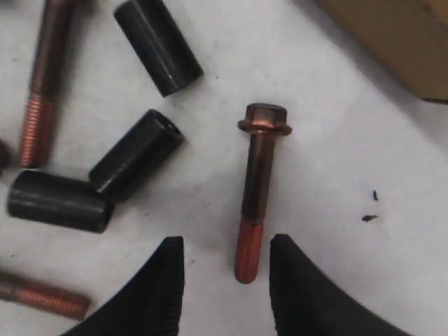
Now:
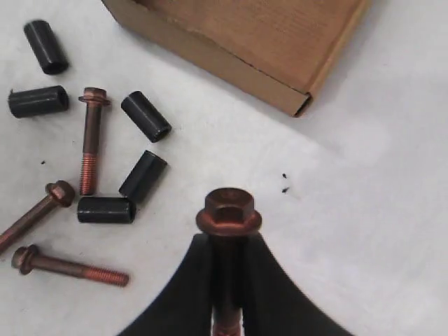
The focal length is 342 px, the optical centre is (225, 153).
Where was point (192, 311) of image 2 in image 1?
on the gripper
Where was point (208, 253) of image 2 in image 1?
on the gripper
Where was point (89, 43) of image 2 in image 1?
out of view
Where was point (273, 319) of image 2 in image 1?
on the gripper
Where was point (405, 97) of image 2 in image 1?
out of view
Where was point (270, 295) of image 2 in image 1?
on the gripper
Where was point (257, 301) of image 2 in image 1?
on the gripper
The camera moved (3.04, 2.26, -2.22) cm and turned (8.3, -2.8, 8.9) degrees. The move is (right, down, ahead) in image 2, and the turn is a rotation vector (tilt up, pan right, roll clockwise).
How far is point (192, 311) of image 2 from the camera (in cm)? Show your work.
Match in image 1: it moves with the camera, so can't triangulate
Depth by eye ≈ 7.3 cm
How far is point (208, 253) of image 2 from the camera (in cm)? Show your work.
Match in image 1: it moves with the camera, so can't triangulate
Depth by eye ≈ 9.7 cm
